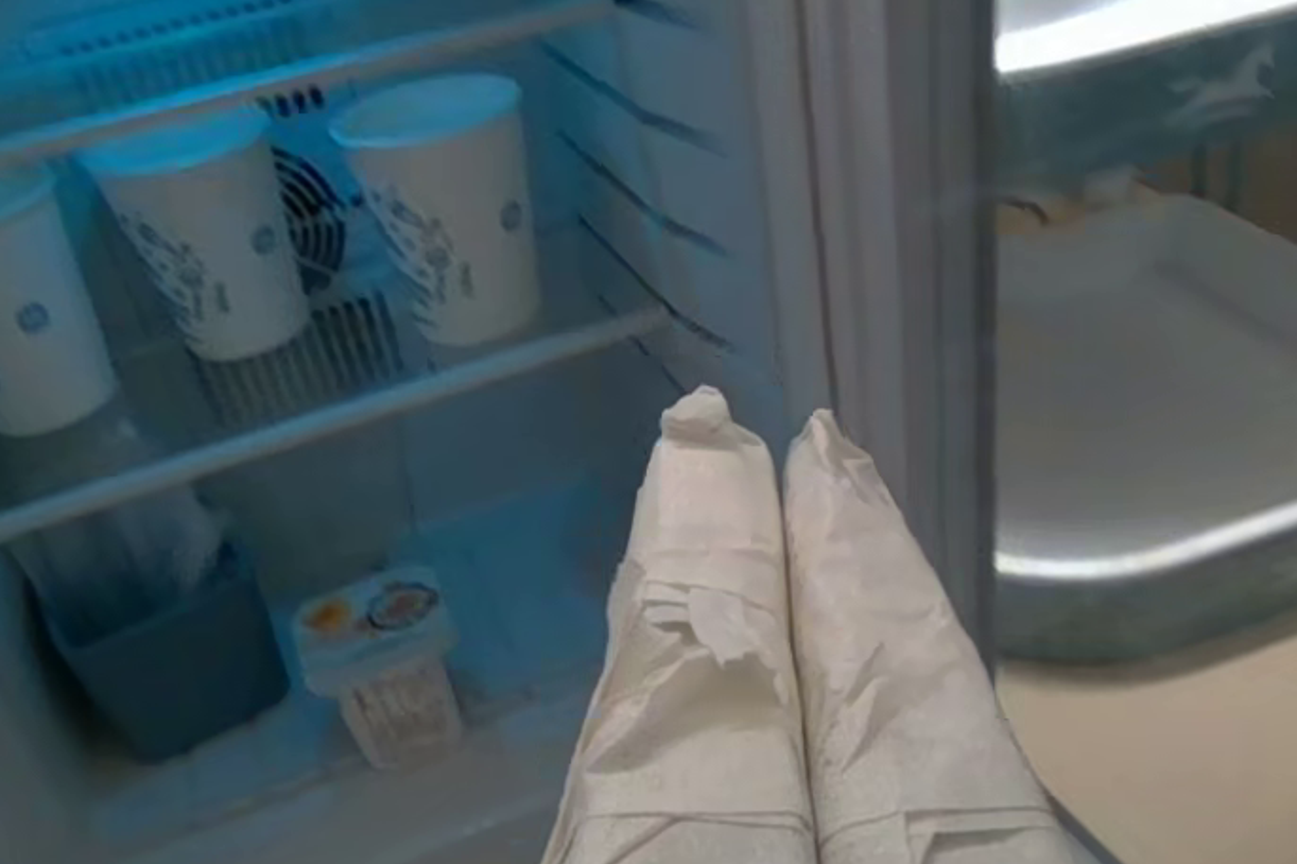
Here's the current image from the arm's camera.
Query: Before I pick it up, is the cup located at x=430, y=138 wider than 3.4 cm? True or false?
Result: true
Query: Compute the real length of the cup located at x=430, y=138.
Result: 9.9 cm
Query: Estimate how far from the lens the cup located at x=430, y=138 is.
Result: 43.6 cm
